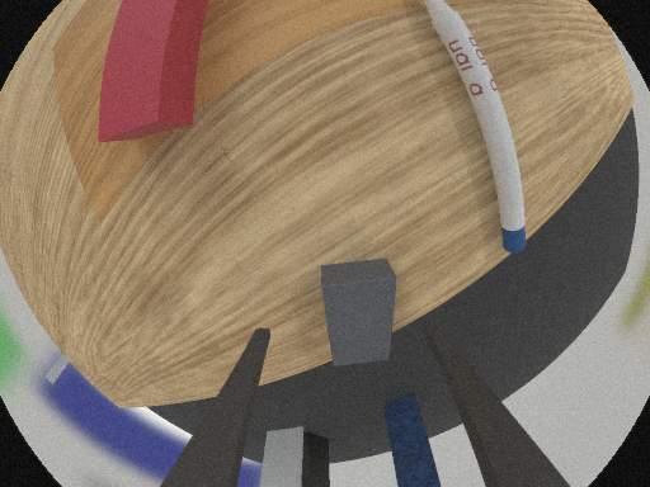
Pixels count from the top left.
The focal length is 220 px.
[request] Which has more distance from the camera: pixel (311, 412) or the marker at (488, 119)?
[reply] pixel (311, 412)
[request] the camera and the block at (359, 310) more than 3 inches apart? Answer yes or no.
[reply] yes
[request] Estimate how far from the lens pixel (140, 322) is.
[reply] 4.9 inches
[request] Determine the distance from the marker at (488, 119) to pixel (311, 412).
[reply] 95.4 inches
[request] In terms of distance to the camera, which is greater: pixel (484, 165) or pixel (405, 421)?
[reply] pixel (405, 421)
